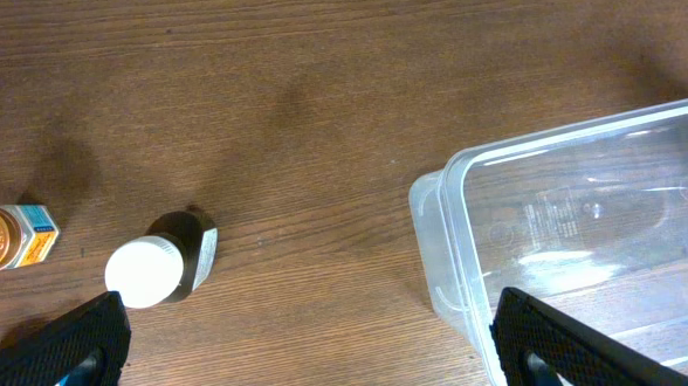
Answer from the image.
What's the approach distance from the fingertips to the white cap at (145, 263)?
6.1 centimetres
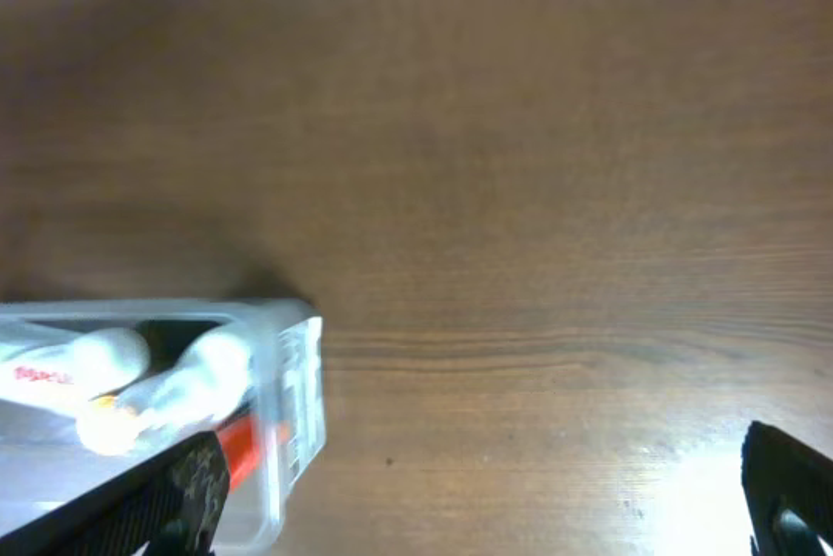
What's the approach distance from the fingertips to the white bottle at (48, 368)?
20.4 centimetres
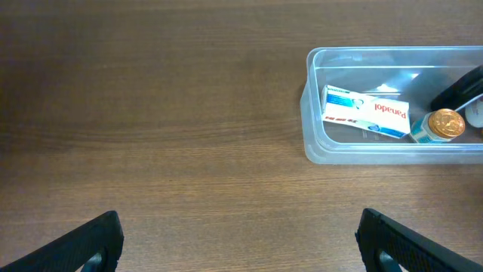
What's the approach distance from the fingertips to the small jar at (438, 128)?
21.5 centimetres
